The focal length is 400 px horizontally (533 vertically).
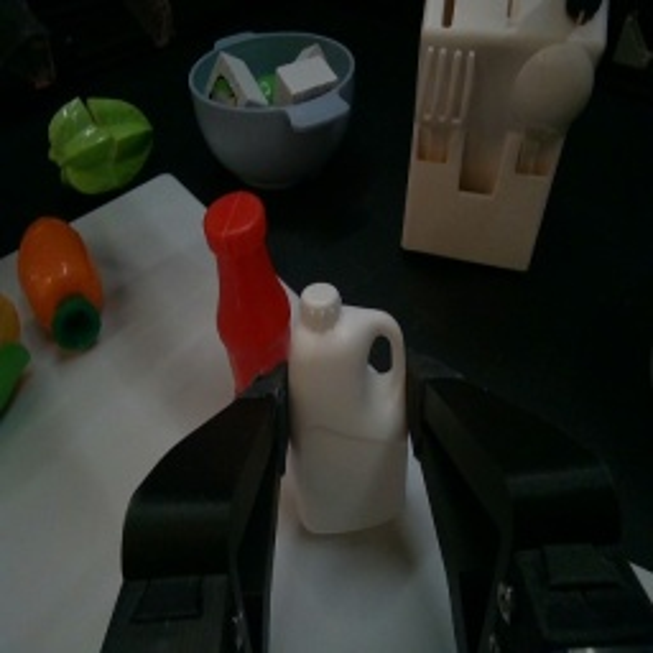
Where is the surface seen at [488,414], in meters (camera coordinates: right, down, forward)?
(0.037, 0.016, 0.094)

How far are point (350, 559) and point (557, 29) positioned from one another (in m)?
0.170

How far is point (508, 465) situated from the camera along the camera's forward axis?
0.250 ft

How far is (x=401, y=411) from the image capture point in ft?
0.422

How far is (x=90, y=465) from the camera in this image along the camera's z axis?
0.169 metres

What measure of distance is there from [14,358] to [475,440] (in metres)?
0.201

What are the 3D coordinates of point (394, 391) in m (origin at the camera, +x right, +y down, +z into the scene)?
(0.021, 0.016, 0.129)

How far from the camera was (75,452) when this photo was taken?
0.567 feet

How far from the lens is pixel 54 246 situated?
0.677 feet

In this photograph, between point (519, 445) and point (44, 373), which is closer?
point (519, 445)

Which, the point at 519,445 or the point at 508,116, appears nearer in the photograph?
the point at 519,445

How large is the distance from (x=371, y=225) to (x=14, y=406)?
210 mm

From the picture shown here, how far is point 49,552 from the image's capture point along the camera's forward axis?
148 millimetres

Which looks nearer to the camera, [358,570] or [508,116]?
[358,570]

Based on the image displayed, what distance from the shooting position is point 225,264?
0.136 metres

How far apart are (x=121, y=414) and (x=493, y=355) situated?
17.8 cm

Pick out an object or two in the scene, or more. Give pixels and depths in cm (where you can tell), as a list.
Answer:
- red bottle (246, 302): 14.2 cm
- carrot (57, 276): 19.7 cm
- blue bowl (266, 103)
- green pepper (98, 133): 28.6 cm
- white mat (113, 524): 15.3 cm
- white rack (498, 128): 19.0 cm

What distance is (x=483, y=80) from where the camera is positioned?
0.567 feet
